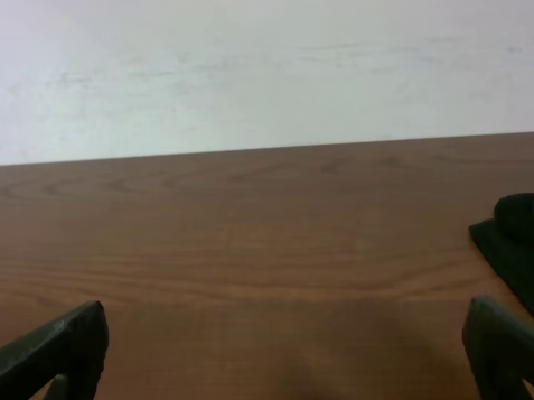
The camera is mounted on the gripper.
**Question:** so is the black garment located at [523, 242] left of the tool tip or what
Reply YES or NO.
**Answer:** NO

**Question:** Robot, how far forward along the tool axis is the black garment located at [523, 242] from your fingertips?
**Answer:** 22 centimetres

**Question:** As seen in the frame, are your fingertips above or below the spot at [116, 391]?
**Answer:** above

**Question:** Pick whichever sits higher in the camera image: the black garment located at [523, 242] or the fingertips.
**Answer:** the black garment located at [523, 242]

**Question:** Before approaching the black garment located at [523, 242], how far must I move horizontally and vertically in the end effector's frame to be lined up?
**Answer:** right 22 centimetres, then down 11 centimetres

